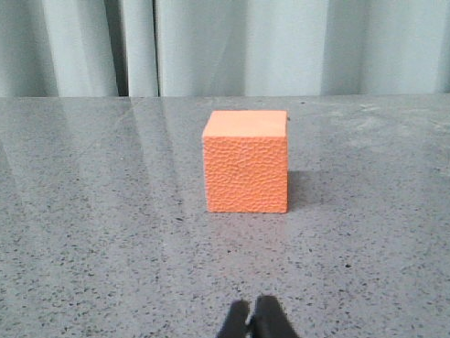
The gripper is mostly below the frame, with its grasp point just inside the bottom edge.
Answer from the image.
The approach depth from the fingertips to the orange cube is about 209 millimeters.
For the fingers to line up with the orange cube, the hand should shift 8 millimeters to the left.
